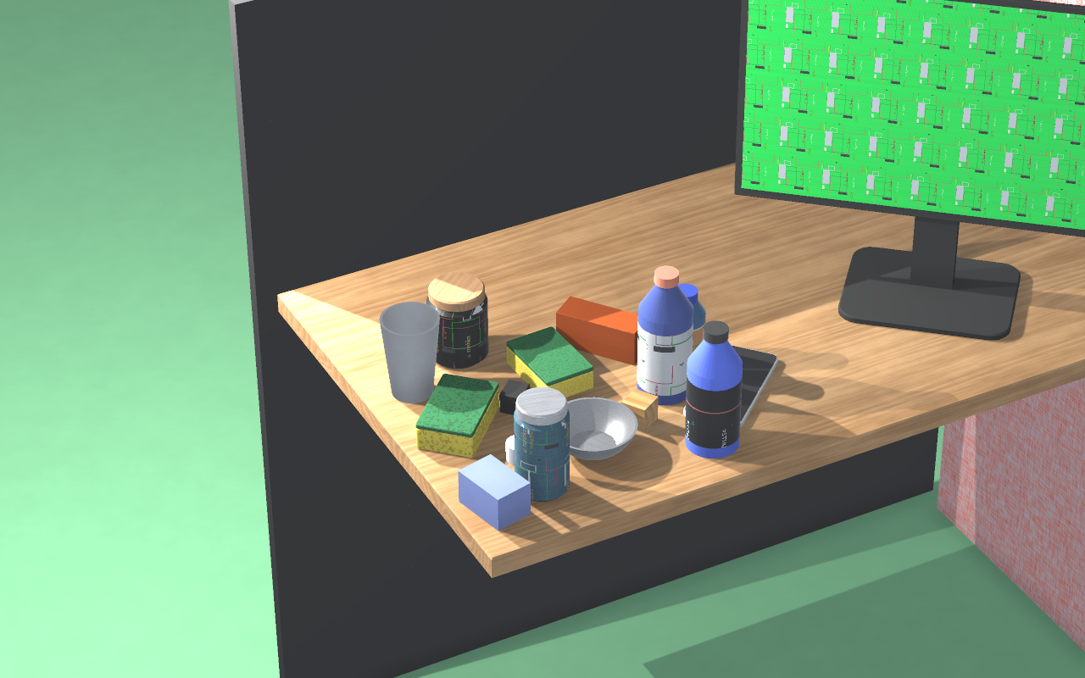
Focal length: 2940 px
1. Compute the depth of point (920, 310) in camera coordinates.
3.75 m
2. Tell me the distance from the viewpoint to the bottle @ (714, 395).
3.46 m
3. Looking at this photo, what's the depth of point (976, 531)?
4.58 m
4. Point (998, 413) is how far from the camera?
4.42 m
5. What's the distance from my viewpoint to the bowl @ (599, 427)?
3.56 m
